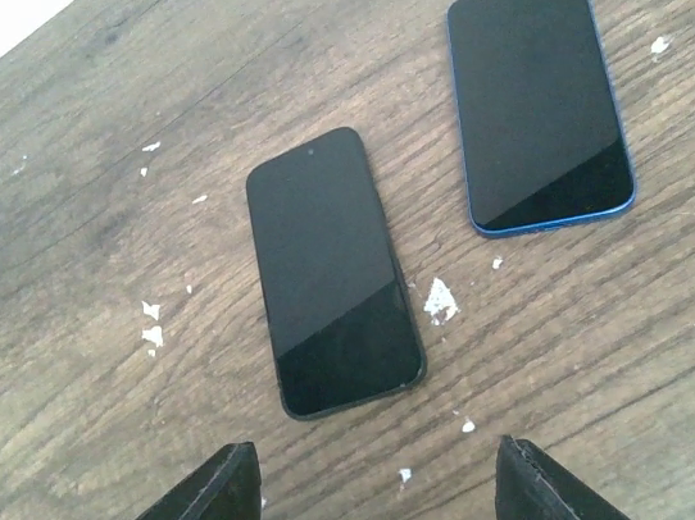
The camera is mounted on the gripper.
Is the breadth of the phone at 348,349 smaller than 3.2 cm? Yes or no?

no

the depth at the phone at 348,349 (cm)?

23.1 cm

